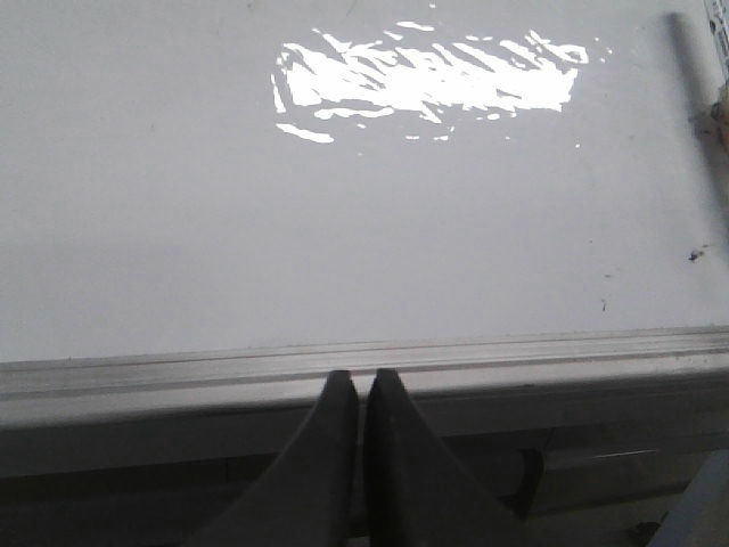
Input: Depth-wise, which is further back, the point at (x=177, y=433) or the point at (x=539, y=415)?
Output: The point at (x=539, y=415).
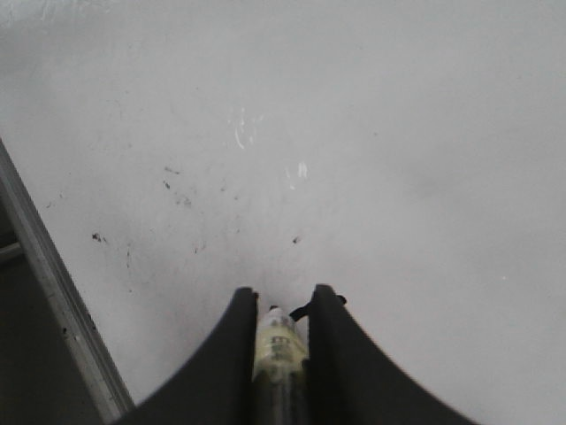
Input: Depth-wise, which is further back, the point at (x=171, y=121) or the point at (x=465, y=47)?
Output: The point at (x=171, y=121).
